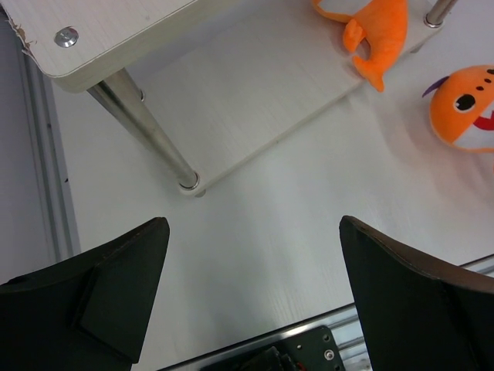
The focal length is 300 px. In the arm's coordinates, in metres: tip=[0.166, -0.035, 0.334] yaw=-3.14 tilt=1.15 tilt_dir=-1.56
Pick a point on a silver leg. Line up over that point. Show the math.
Silver leg: at (117, 93)
Spot straight below the gripper: (260, 257)
Gap right in the image ≈ -0.084 m
Gap up in the image ≈ 0.084 m
Image right, in the arm's axes = (cos(yaw), sin(yaw)) = (cos(-3.14), sin(-3.14)) = (-1.000, -0.002)
Image up, in the arm's axes = (-sin(yaw), cos(yaw)) = (0.002, -1.000)
Move = gap right × image right + gap up × image up = -0.084 × (-1.000, -0.002) + 0.084 × (0.002, -1.000) = (0.084, -0.084) m
New position = tip + move = (0.166, -0.035) + (0.084, -0.084) = (0.250, -0.119) m
Distance to move = √(0.084² + (-0.084)²) = 0.119 m
Lined up to begin with (within 0.02 m)? 0.119 ≥ 0.02, so no
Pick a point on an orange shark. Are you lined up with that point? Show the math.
Orange shark: at (381, 22)
Spot straight below the gripper: (260, 257)
Gap right in the image ≈ 0.173 m
Gap up in the image ≈ 0.313 m
Image right, in the arm's axes = (cos(yaw), sin(yaw)) = (cos(-3.14), sin(-3.14)) = (-1.000, -0.002)
Image up, in the arm's axes = (-sin(yaw), cos(yaw)) = (0.002, -1.000)
Move = gap right × image right + gap up × image up = 0.173 × (-1.000, -0.002) + 0.313 × (0.002, -1.000) = (-0.172, -0.313) m
New position = tip + move = (0.166, -0.035) + (-0.172, -0.313) = (-0.006, -0.348) m
Distance to move = √((-0.172)² + (-0.313)²) = 0.357 m
Lined up (within 0.02 m)? 0.357 ≥ 0.02, so no
